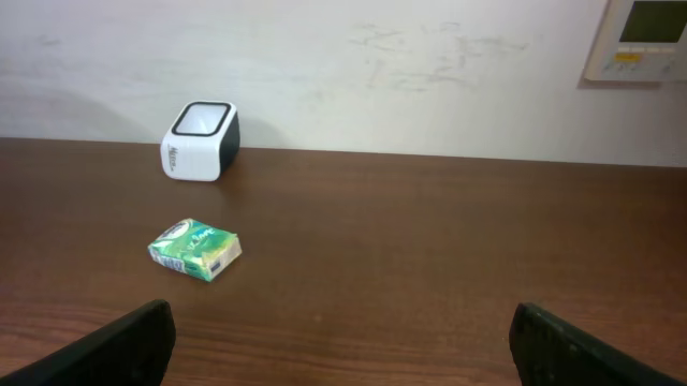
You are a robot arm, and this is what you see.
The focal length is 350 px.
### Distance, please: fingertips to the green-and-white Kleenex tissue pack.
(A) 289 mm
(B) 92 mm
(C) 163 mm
(A) 289 mm

